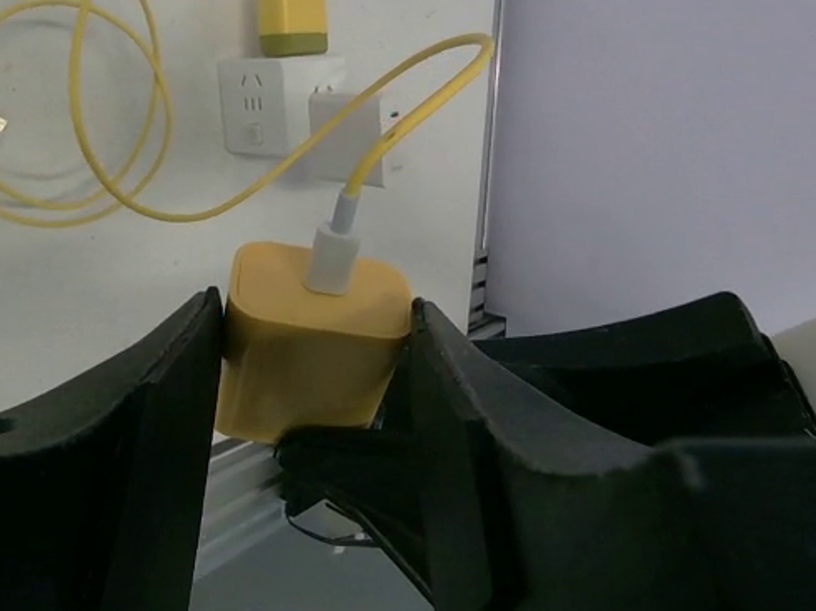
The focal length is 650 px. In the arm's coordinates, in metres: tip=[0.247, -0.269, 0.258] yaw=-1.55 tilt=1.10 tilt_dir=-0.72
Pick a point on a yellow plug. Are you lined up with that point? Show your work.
Yellow plug: pixel (312, 355)
Spot straight below the gripper: (319, 311)
Error right in the picture ≈ -0.005 m
Error up in the picture ≈ -0.008 m
Picture right, in the arm's axes = (cos(yaw), sin(yaw)) = (cos(-1.55), sin(-1.55)) = (0.021, -1.000)
Picture up, in the arm's axes = (-sin(yaw), cos(yaw)) = (1.000, 0.021)
Move = error right × picture right + error up × picture up = -0.005 × (0.021, -1.000) + (-0.008) × (1.000, 0.021) = (-0.008, 0.005) m
Goal = tip + move = (0.247, -0.269) + (-0.008, 0.005) = (0.239, -0.264) m
Distance to move = √((-0.008)² + 0.005²) = 0.009 m
Lined up (within 0.02 m)? 0.009 < 0.02, so yes
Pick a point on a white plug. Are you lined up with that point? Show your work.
White plug: pixel (265, 92)
Spot straight below the gripper: (319, 311)
Error right in the picture ≈ 0.181 m (measured in the arm's xy plane; from this camera angle, the point appears left of the landing spot)
Error up in the picture ≈ 0.063 m
Picture right, in the arm's axes = (cos(yaw), sin(yaw)) = (cos(-1.55), sin(-1.55)) = (0.021, -1.000)
Picture up, in the arm's axes = (-sin(yaw), cos(yaw)) = (1.000, 0.021)
Move = error right × picture right + error up × picture up = 0.181 × (0.021, -1.000) + 0.063 × (1.000, 0.021) = (0.067, -0.180) m
Goal = tip + move = (0.247, -0.269) + (0.067, -0.180) = (0.314, -0.449) m
Distance to move = √(0.067² + (-0.180)²) = 0.192 m
Lined up (within 0.02 m)? 0.192 ≥ 0.02, so no
